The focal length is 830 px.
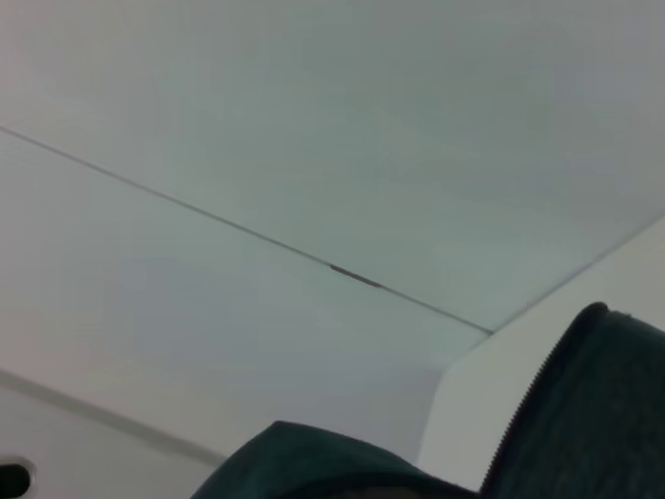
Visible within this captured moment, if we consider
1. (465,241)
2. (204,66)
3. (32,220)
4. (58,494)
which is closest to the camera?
(204,66)

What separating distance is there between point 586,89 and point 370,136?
136 millimetres

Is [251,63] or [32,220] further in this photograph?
[32,220]

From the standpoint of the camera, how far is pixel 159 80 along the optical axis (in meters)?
0.53

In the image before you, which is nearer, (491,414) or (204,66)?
(204,66)

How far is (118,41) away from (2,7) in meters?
0.07

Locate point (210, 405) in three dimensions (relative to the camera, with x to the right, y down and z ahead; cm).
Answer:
(-15.4, 19.7, 105.8)

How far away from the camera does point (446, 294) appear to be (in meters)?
0.66

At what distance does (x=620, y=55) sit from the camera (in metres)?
0.42

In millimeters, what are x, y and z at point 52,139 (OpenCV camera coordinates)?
(-207, -82, 626)

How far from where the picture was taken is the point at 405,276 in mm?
655

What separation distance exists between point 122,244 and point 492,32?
427 mm

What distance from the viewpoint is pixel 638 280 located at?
51.4 centimetres

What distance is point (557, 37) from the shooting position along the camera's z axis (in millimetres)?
417

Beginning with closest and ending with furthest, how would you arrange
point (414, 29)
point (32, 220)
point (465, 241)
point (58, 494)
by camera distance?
point (414, 29)
point (465, 241)
point (32, 220)
point (58, 494)

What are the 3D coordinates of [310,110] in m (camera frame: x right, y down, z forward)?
(-0.014, -0.086, 0.514)

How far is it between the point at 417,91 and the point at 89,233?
0.38 meters

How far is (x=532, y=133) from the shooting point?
480mm

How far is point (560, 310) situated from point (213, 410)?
59.6 cm

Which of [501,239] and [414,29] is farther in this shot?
[501,239]

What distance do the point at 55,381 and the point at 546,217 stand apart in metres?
0.88

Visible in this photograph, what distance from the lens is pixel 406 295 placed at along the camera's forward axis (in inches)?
26.80

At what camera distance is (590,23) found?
405 millimetres
